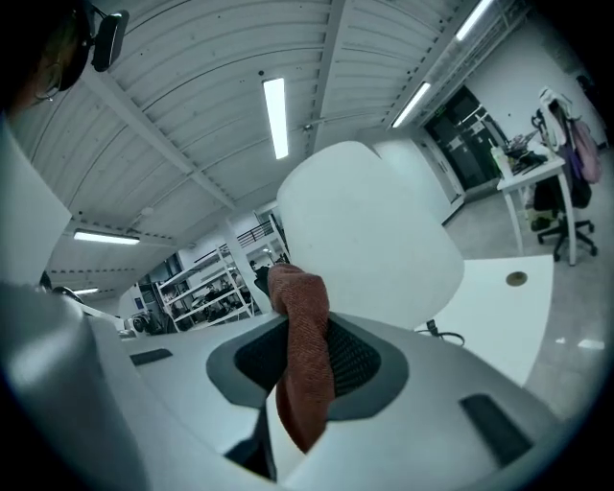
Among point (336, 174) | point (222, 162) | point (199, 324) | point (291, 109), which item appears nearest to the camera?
point (336, 174)

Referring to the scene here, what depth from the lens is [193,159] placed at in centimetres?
157.2

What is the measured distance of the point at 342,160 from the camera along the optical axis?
0.13 meters

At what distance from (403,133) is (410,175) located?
1.30m

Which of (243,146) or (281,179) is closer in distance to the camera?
(243,146)

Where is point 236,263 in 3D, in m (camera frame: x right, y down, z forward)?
(-1.632, 0.477, 3.060)

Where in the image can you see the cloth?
[301, 355]

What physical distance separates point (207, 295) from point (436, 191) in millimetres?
5761

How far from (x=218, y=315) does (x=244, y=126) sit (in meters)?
3.54

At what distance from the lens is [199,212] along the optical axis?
9.127ft

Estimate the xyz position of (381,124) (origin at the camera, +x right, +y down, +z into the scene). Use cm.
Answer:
(176.9, -287.6, 272.1)

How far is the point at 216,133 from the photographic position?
1.44 meters

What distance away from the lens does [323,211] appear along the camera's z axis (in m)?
0.13

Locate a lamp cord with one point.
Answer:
(447,336)

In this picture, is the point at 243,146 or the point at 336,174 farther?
the point at 243,146

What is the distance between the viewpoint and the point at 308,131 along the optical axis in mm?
1794

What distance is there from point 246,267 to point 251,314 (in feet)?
3.40

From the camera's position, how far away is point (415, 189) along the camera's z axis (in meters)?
2.63

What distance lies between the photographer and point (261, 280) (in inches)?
92.08
